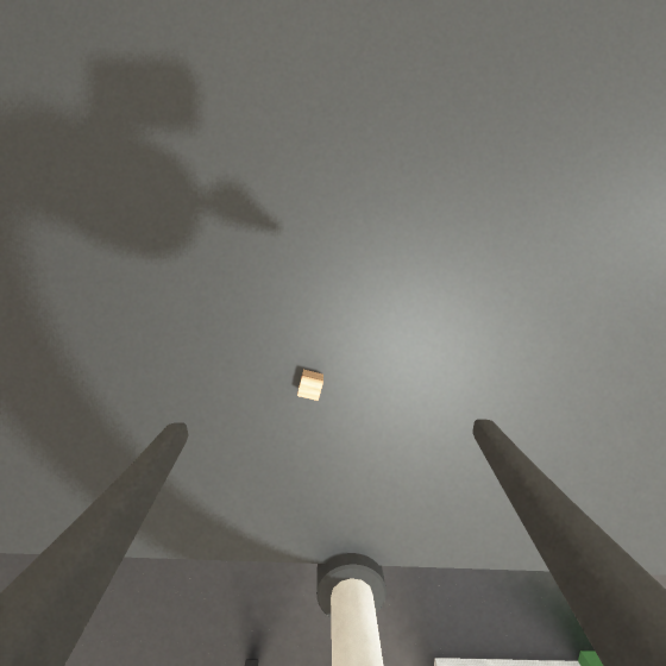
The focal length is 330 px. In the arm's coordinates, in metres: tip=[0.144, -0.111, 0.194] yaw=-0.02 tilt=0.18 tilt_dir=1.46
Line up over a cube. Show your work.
Cube: pixel (310, 384)
Spot straight below the gripper: (326, 313)
Error right in the image ≈ -0.017 m
Error up in the image ≈ -0.075 m
Image right, in the arm's axes = (cos(yaw), sin(yaw)) = (cos(-0.02), sin(-0.02)) = (1.000, -0.020)
Image up, in the arm's axes = (-sin(yaw), cos(yaw)) = (0.020, 1.000)
Move = error right · image right + error up · image up = -0.017 · (1.000, -0.020) + (-0.075) · (0.020, 1.000) = (-0.019, -0.075) m
New position = tip + move = (0.144, -0.111) + (-0.019, -0.075) = (0.125, -0.186) m
Length of the move = √((-0.019)² + (-0.075)²) = 0.077 m
Lined up before moving (within 0.02 m)? 0.077 ≥ 0.02, so no
